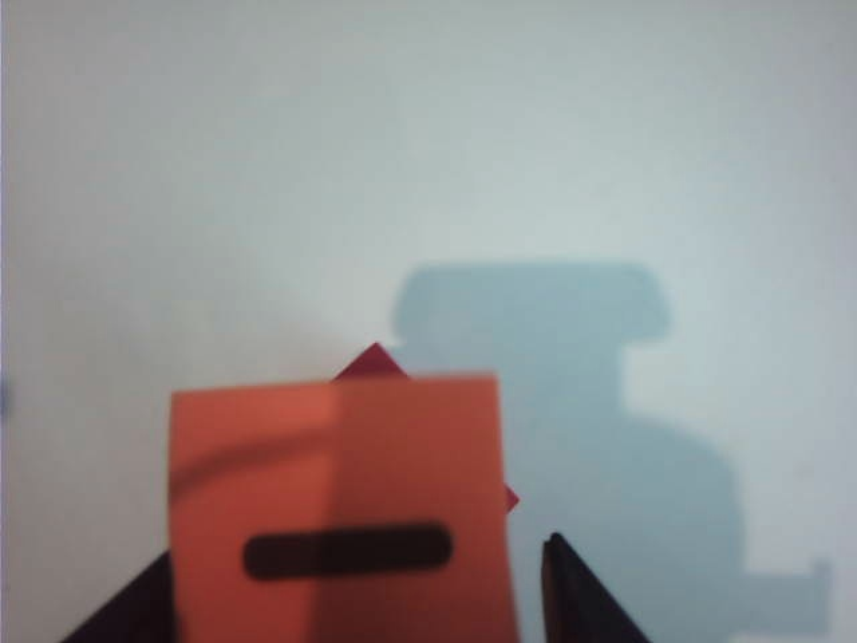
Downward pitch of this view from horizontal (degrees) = 78
